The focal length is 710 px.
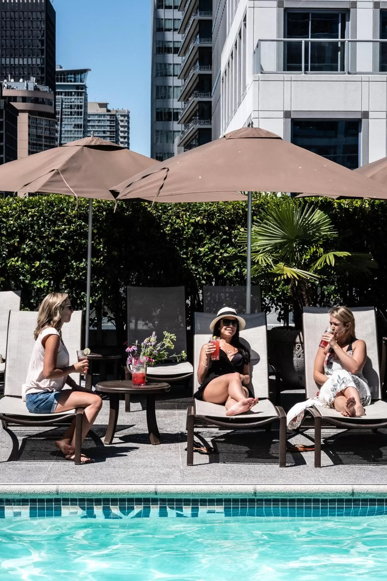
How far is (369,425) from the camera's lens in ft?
19.3

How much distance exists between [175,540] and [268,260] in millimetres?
4693

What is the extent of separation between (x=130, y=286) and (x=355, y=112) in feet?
44.6

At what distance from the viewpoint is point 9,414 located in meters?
5.77

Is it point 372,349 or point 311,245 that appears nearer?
point 372,349

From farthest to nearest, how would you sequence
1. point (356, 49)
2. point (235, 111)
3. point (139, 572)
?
point (235, 111)
point (356, 49)
point (139, 572)

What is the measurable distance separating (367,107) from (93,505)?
1770 cm

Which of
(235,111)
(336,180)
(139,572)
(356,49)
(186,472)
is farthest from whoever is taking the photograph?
(235,111)

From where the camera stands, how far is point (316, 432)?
5879 millimetres

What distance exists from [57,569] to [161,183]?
3.52 metres

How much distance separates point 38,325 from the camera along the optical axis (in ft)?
19.7

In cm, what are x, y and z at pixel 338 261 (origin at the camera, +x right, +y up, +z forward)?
(192, 38, 941)

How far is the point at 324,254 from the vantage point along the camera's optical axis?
9.38 metres

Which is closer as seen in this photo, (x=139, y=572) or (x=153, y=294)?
(x=139, y=572)

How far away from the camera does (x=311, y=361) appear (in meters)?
6.93

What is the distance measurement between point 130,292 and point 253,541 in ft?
15.1

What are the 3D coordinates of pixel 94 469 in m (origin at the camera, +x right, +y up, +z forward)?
(-0.79, -1.44, 5.72)

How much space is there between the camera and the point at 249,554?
475 centimetres

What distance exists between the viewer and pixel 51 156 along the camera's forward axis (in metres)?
8.56

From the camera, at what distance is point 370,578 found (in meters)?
4.48

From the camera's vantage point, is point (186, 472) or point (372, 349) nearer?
point (186, 472)

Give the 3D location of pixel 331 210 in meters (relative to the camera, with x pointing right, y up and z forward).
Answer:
(1.94, 1.12, 9.98)

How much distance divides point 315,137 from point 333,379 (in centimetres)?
1530
